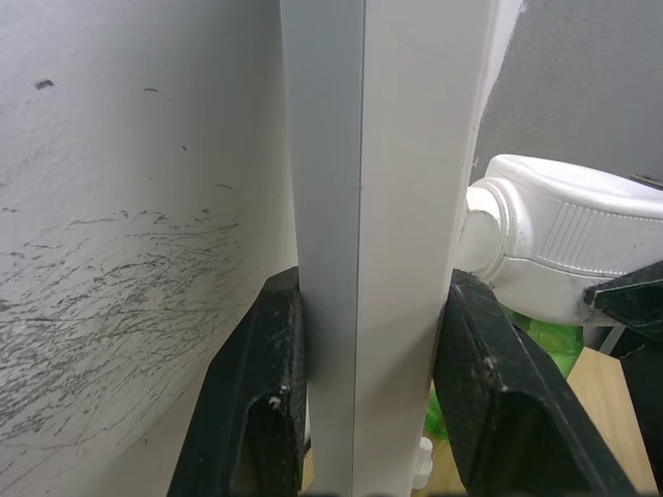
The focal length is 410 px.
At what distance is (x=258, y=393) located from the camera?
61 millimetres

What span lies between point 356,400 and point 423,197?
4.4cm

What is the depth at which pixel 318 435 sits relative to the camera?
0.096 m

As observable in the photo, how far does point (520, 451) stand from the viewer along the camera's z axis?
0.061 meters

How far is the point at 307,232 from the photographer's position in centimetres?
7.1

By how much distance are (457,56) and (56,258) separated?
8.8 centimetres

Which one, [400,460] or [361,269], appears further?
[400,460]

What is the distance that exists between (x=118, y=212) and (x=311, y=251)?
54 mm

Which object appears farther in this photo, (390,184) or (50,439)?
(50,439)

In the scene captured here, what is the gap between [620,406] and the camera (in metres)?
0.436

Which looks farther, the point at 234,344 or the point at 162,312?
the point at 162,312

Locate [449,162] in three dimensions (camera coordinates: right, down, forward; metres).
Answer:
(0.019, -0.013, 0.063)

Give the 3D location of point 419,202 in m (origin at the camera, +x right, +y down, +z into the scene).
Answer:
(0.015, -0.007, 0.065)

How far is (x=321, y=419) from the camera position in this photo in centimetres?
9.2

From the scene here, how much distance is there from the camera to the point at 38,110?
7.6 centimetres

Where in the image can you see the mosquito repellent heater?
(564, 254)

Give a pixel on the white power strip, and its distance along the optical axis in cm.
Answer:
[384,207], 6.5 cm

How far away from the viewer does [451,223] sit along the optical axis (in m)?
0.068

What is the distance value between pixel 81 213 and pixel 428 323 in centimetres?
7.7
